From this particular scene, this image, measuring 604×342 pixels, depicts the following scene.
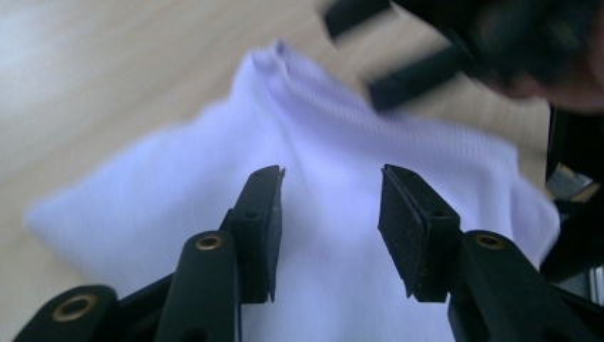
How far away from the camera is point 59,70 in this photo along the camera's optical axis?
19.7 centimetres

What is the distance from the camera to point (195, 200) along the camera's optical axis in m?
0.176

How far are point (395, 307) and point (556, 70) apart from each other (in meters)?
0.137

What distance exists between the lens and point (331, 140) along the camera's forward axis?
227 millimetres

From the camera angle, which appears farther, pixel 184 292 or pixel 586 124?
pixel 586 124

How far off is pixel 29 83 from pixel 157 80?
72 millimetres

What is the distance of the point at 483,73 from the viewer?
12.7 cm

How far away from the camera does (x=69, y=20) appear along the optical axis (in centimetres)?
22.1

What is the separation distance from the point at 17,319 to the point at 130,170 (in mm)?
80

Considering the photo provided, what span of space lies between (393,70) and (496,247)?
83mm

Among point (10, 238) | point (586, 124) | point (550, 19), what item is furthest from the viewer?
point (586, 124)

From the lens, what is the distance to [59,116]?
181 mm

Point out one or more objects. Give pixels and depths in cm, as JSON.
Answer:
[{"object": "cloth", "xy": [177, 193], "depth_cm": 17.3}]

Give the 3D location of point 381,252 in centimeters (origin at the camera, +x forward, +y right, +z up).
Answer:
(19.0, 4.8, -5.0)

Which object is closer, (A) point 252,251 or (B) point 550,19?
(A) point 252,251

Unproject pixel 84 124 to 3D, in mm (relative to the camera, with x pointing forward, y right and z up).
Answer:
(183, -130, 28)

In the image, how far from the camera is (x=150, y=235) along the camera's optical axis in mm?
158

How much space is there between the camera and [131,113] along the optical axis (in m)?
0.196
